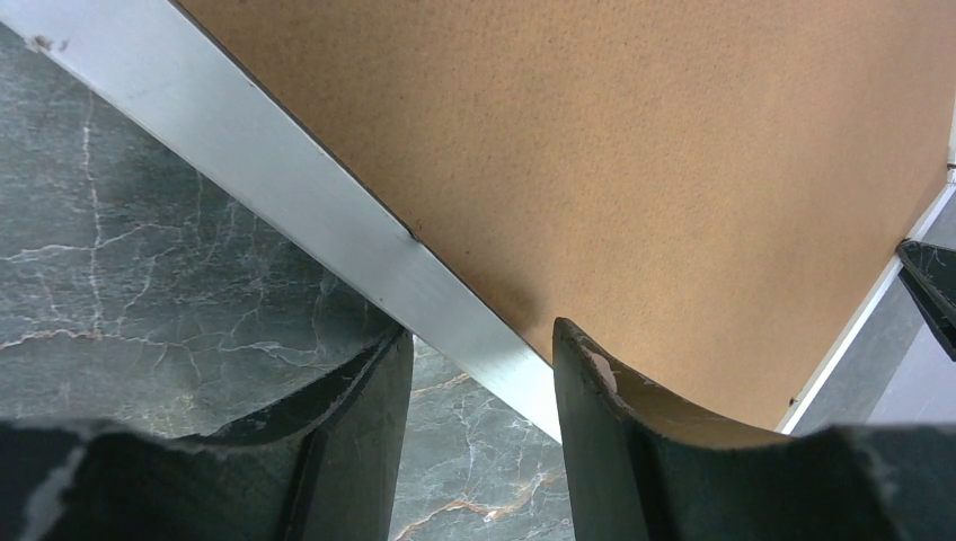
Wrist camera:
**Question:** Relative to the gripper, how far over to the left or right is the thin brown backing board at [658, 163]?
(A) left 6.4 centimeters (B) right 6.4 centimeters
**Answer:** B

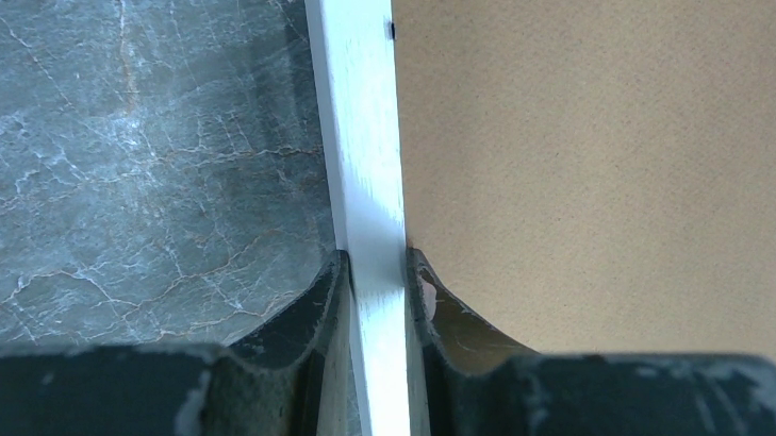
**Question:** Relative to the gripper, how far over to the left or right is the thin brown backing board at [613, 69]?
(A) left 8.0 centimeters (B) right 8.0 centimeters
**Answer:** B

